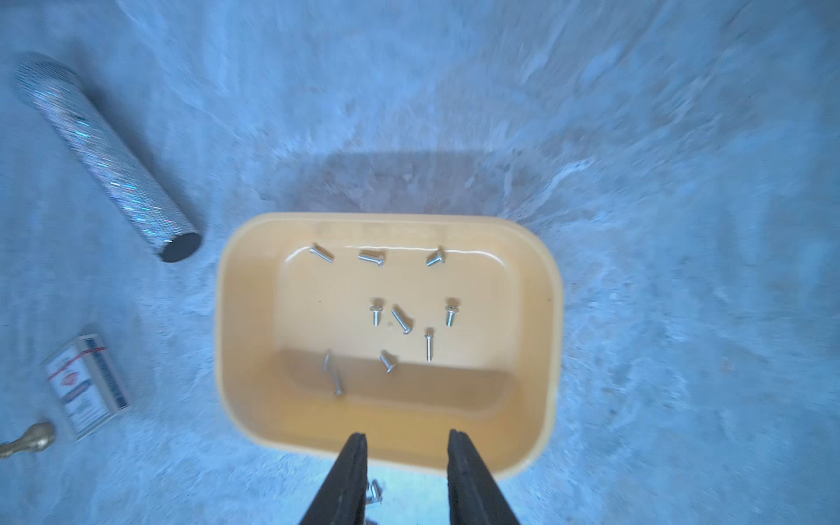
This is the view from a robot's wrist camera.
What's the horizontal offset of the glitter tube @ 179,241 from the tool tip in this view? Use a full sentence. The side offset from the fingertips to the glitter tube works out to 21.6 cm to the left.
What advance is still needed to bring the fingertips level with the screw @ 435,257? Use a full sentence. The fingertips would draw even with the screw @ 435,257 after a forward move of 17.0 cm.
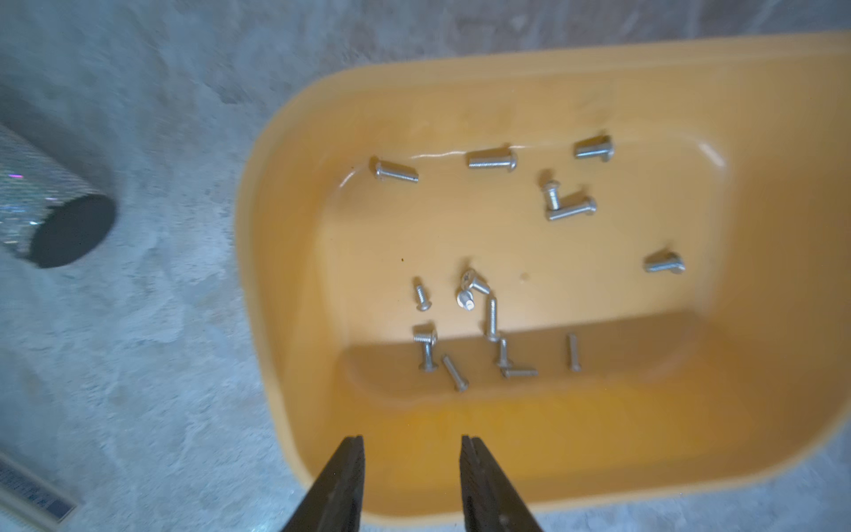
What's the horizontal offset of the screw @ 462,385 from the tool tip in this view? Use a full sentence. The side offset from the fingertips to the screw @ 462,385 works out to 2.7 cm to the right.
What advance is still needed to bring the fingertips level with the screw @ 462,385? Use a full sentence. The fingertips would draw even with the screw @ 462,385 after a forward move of 6.8 cm.
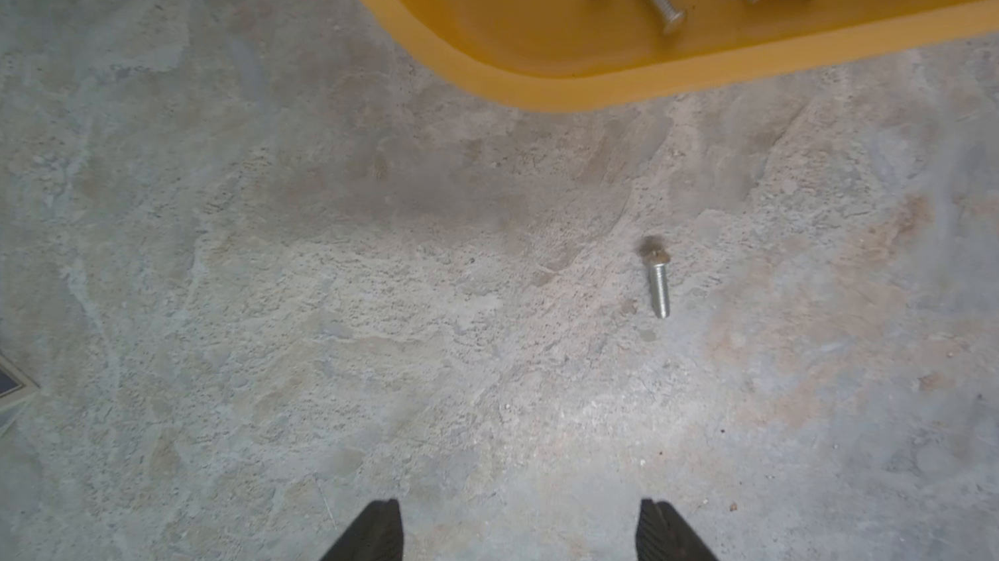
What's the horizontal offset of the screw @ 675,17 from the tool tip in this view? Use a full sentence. The side offset from the fingertips to the screw @ 675,17 works out to 4.5 cm to the right.
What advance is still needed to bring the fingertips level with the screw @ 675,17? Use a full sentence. The fingertips would draw even with the screw @ 675,17 after a forward move of 8.9 cm.
